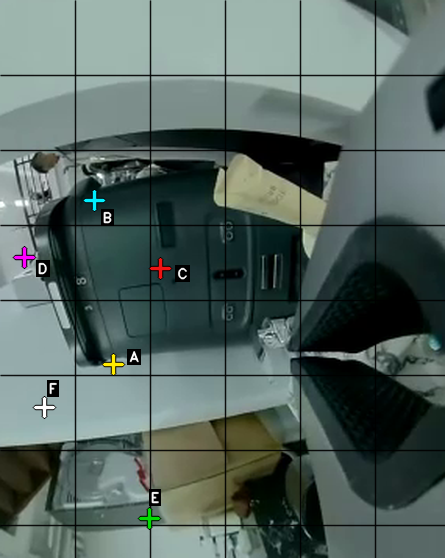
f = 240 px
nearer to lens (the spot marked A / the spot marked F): spot marked F
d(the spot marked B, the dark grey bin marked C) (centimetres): 24.6
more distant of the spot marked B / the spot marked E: spot marked E
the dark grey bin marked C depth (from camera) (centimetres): 61.2
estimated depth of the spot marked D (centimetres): 464.9
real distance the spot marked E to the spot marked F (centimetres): 119.2
